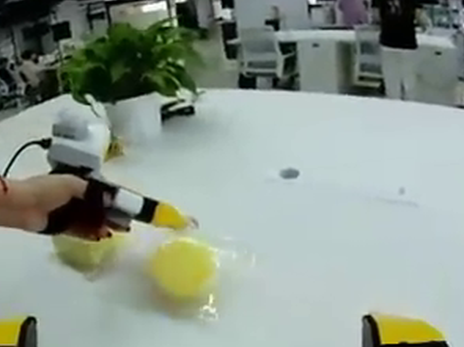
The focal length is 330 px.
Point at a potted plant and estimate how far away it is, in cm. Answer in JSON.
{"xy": [128, 66], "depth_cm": 76.2}
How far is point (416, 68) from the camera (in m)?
2.295
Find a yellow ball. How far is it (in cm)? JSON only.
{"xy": [184, 262], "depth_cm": 36.8}
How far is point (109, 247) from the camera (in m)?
0.476
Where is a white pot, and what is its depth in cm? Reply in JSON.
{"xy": [136, 118], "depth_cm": 83.2}
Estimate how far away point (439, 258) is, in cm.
34.4
